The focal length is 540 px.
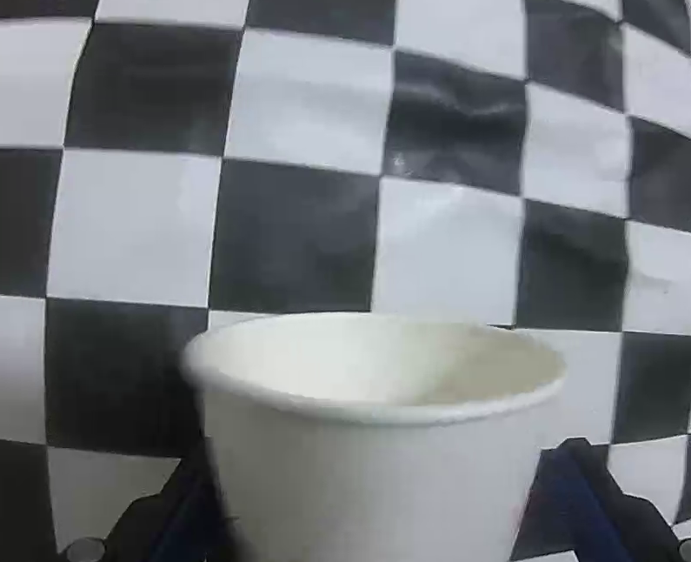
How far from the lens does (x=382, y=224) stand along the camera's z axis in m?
0.14

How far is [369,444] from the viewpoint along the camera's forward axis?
0.07 m

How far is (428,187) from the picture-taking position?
0.15m

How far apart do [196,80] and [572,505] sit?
135 millimetres

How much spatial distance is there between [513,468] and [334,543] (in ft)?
0.10

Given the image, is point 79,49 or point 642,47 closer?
point 79,49

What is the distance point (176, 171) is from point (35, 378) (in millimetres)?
66

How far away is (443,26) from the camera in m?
0.15

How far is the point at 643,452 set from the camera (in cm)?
16.6

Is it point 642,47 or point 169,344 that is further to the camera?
point 642,47

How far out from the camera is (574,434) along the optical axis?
0.16 m

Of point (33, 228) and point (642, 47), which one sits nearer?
point (33, 228)

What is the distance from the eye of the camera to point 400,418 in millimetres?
69

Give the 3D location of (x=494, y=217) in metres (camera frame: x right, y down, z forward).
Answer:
(0.044, -0.019, 0.152)

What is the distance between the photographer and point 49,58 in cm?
12.3

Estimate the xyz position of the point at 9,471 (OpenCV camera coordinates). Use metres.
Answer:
(-0.094, 0.051, 0.119)

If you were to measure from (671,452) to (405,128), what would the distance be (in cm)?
15.4

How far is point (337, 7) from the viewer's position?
14.2 cm

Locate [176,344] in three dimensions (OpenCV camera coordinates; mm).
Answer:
(-43, 16, 131)

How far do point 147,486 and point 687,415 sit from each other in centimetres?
19.0

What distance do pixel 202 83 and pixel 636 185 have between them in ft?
0.47
